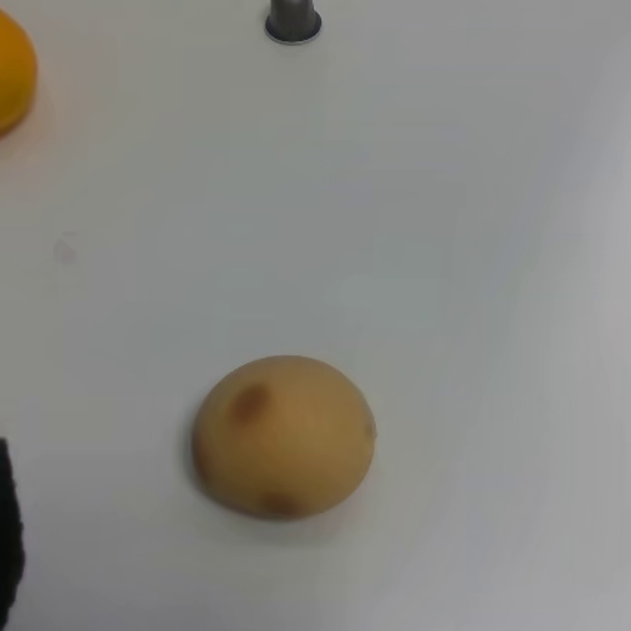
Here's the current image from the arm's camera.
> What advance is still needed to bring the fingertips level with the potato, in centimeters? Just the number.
19.9
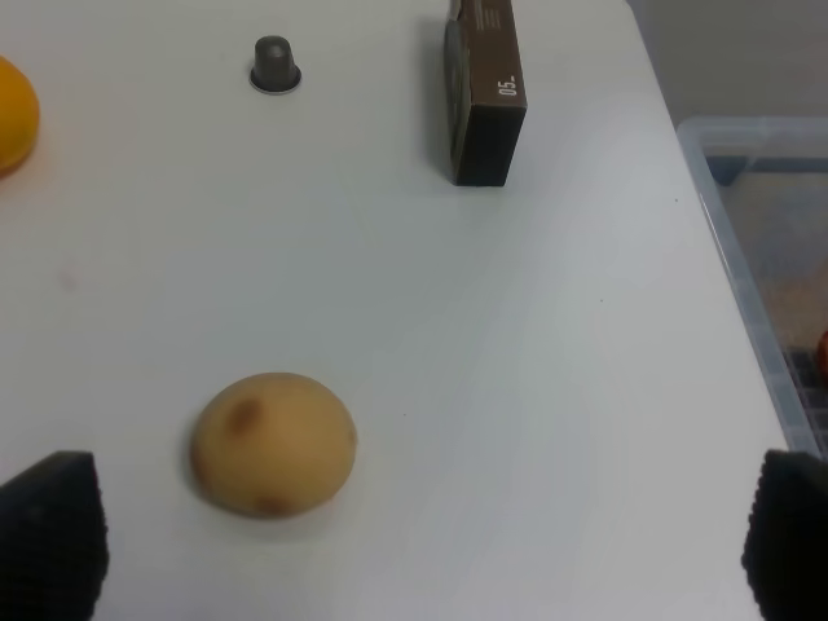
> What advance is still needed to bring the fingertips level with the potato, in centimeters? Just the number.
19.5
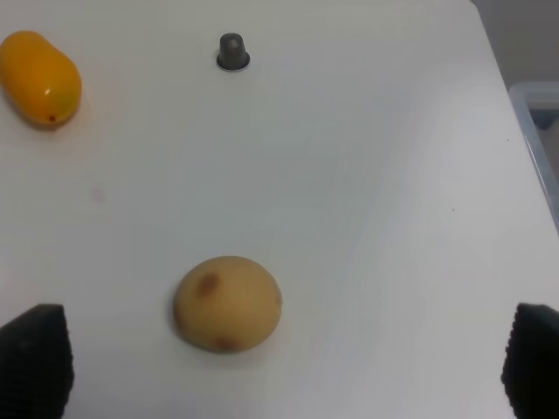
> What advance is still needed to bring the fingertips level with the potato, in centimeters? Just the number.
19.9
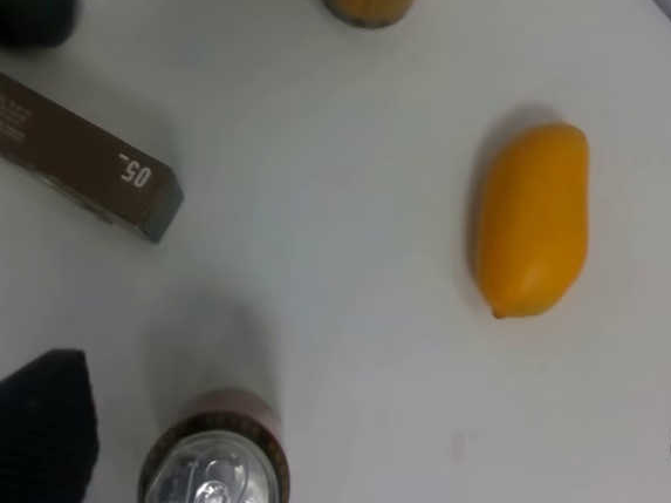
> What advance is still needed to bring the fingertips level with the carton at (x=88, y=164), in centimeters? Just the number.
24.0
